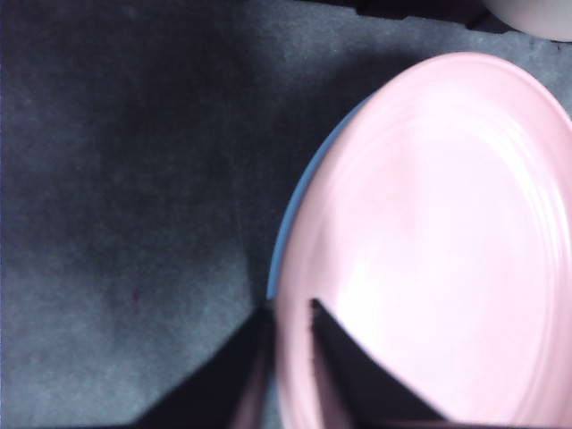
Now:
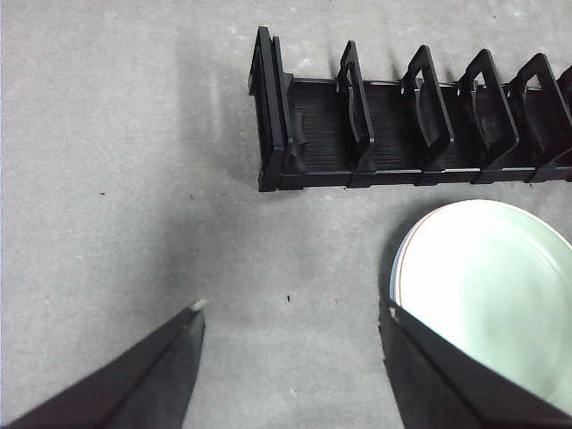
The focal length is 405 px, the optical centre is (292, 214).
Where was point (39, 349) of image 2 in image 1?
out of view
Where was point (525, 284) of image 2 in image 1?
[519, 237]
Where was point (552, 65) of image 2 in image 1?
out of view
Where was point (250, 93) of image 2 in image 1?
out of view
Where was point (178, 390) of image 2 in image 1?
on the gripper
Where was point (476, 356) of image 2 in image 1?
[423, 379]
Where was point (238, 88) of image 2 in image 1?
out of view
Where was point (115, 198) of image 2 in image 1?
out of view
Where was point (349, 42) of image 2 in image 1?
out of view
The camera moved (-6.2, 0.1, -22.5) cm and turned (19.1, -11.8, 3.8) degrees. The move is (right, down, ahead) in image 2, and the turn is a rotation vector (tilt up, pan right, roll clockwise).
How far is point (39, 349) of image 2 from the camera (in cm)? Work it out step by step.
In image 1: out of view, so can't triangulate
Depth by eye ≈ 29.6 cm
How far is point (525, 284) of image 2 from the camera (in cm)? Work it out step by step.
In image 1: (519, 237)
Lens distortion: small
With the camera's turn undone = (519, 237) rotated by (-19.1, 11.8, -3.8) degrees = (678, 374)
Parallax in x = 678 - 525 = 153 px
Pixels from centre = 678 - 292 = 386 px
Depth = (focal length * move right - pixels from centre * move ahead) / parallax = (405 * (-6.2) - 386 * (-22.5)) / 153 = (-2511 - (-8685)) / 153 = 6174 / 153 = 40.4 cm
